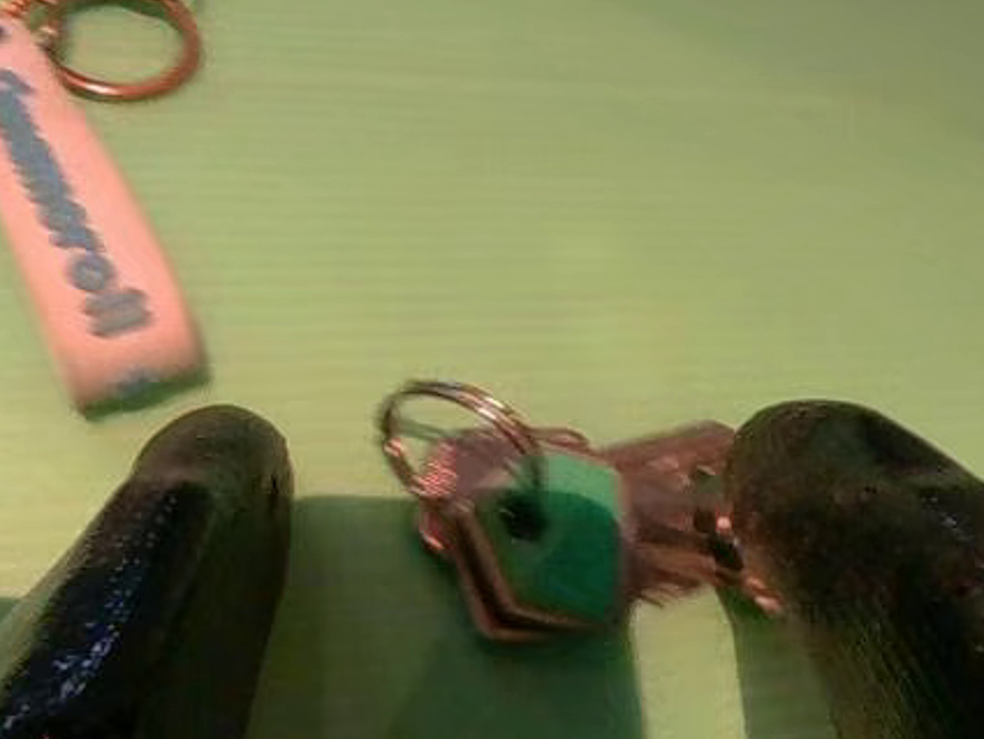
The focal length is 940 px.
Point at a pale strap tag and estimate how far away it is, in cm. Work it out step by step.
Location: (119, 330)
Edges: (2, 224), (118, 172)
Apparent span = √((118 - 2)² + (224 - 172)²) = 127 px
True span ≈ 1.5 cm
Distance = focal length × true span / apparent span = 940 × 1.5 / 127 = 11.1 cm
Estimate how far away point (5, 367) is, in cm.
11.2
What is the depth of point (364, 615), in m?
0.11
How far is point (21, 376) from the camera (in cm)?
11.2
